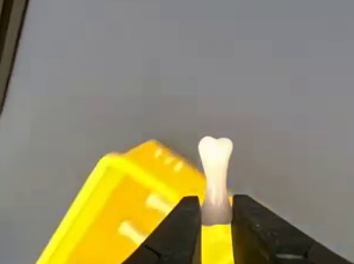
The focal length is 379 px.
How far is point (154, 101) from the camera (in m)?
0.224
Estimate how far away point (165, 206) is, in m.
0.253
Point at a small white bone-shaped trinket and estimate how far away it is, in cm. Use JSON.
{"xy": [216, 176], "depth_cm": 11.0}
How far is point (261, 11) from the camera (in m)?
0.189
